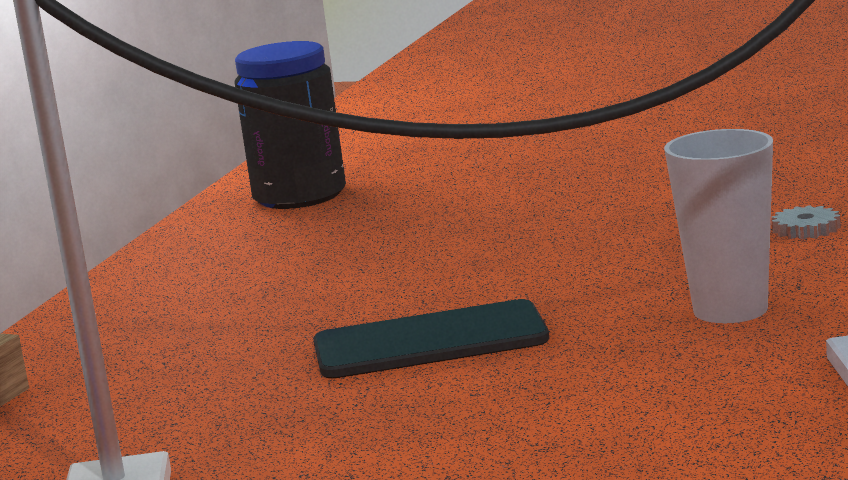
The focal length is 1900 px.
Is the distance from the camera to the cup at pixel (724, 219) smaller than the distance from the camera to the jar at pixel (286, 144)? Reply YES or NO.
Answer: YES.
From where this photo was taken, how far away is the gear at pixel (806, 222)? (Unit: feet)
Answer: 4.4
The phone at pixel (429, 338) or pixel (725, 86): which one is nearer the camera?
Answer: phone at pixel (429, 338)
